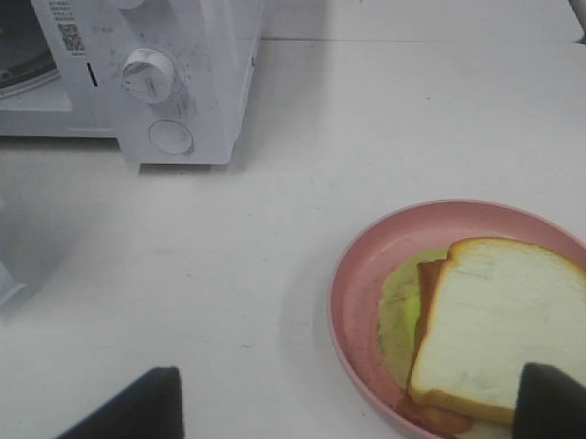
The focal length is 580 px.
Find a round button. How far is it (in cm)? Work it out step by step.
Pixel: (169, 136)
Edge pixels: (150, 137), (192, 137)
Size in the image = 192 − 150 = 42 px
Actual size ≈ 3.5 cm
Distance = focal length × actual size / size in the image = 580 × 3.5 / 42 = 48.3 cm
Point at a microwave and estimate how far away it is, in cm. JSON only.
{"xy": [149, 74], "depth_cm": 42.8}
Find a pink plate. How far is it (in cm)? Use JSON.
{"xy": [438, 223], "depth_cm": 46.6}
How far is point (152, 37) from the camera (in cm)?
42.3
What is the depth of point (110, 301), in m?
0.436
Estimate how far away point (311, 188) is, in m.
0.516
